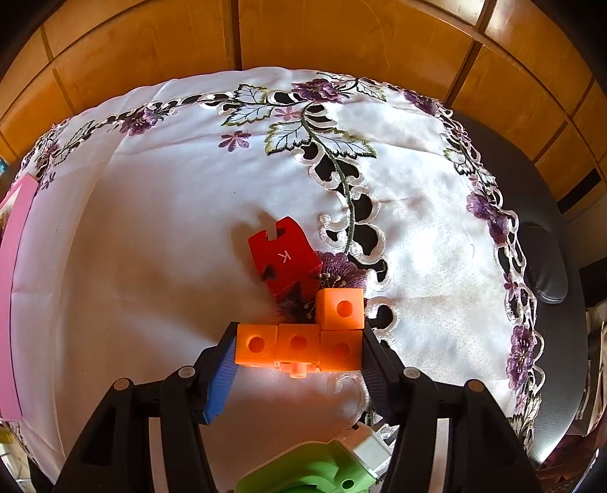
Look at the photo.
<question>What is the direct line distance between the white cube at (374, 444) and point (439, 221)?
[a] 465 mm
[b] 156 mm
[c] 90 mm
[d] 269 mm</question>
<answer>b</answer>
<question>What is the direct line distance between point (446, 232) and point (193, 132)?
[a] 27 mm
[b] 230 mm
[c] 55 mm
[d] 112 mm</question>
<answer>b</answer>
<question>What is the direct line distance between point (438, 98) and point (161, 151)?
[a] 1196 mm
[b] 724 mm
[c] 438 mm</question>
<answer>c</answer>
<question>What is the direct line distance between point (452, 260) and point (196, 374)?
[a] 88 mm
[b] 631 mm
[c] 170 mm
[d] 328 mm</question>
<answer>c</answer>
